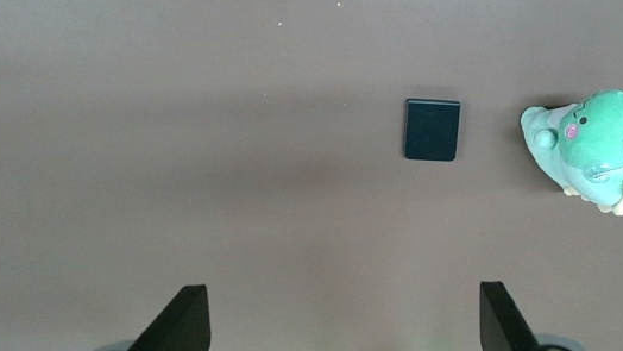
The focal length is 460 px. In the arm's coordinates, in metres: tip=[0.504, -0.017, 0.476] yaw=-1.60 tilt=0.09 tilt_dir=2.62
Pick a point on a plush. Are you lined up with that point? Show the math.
Plush: pixel (598, 149)
Where the gripper would land: (379, 98)
Gap right in the image ≈ 0.228 m
Gap up in the image ≈ -0.027 m
Image right, in the arm's axes = (cos(yaw), sin(yaw)) = (cos(-1.60), sin(-1.60)) = (-0.029, -1.000)
Image up, in the arm's axes = (-sin(yaw), cos(yaw)) = (1.000, -0.029)
Move = gap right × image right + gap up × image up = 0.228 × (-0.029, -1.000) + (-0.027) × (1.000, -0.029) = (-0.034, -0.227) m
Target = tip + move = (0.504, -0.017) + (-0.034, -0.227) = (0.470, -0.244) m
Length of the move = √((-0.034)² + (-0.227)²) = 0.230 m
Lined up (within 0.02 m)? 0.230 ≥ 0.02, so no
